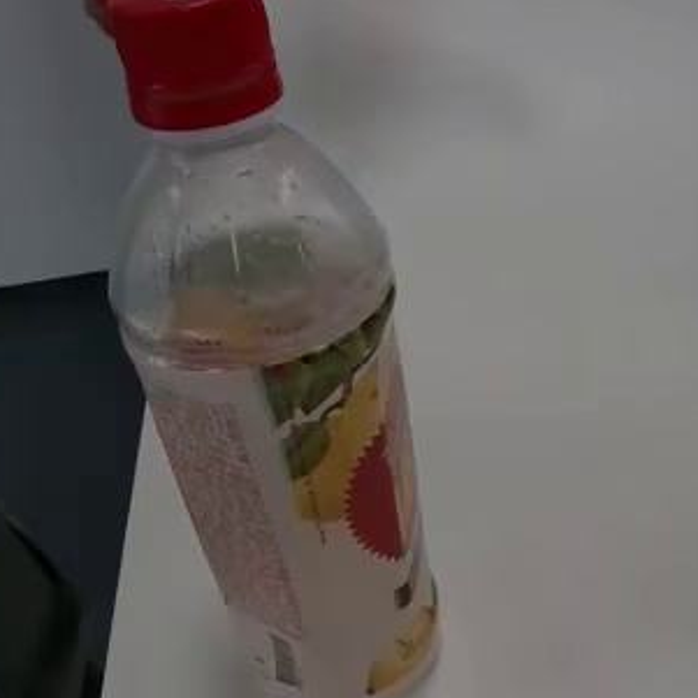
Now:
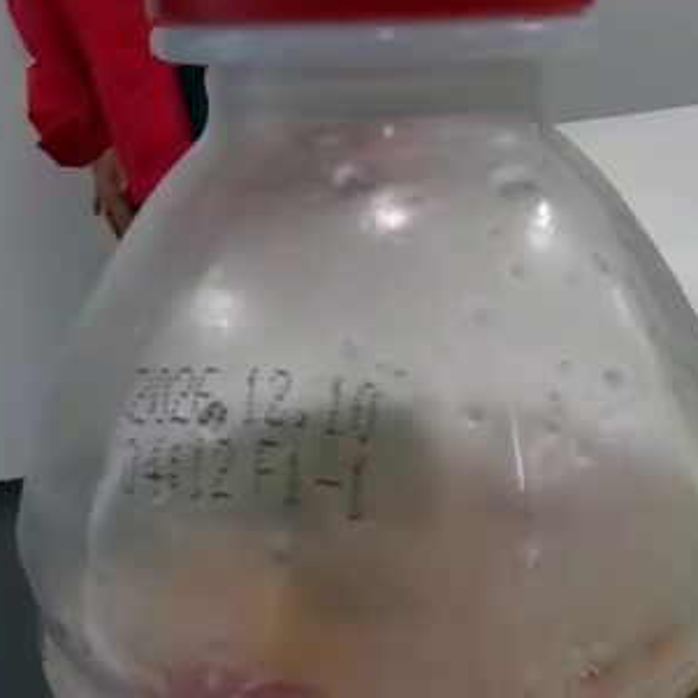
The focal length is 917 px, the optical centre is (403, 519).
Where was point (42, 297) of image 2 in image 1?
[44, 103]
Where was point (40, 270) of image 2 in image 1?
[40, 74]
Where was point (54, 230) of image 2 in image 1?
[51, 32]
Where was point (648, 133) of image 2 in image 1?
out of view
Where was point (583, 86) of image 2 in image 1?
out of view
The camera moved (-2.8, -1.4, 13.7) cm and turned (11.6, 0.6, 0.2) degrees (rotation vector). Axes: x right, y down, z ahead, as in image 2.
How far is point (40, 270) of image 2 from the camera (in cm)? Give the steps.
Match in image 1: (40, 74)
Lens distortion: too large to triangulate
Depth ≈ 167.0 cm
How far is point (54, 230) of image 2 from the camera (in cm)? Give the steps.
Match in image 1: (51, 32)
Lens distortion: too large to triangulate
Depth ≈ 163.3 cm
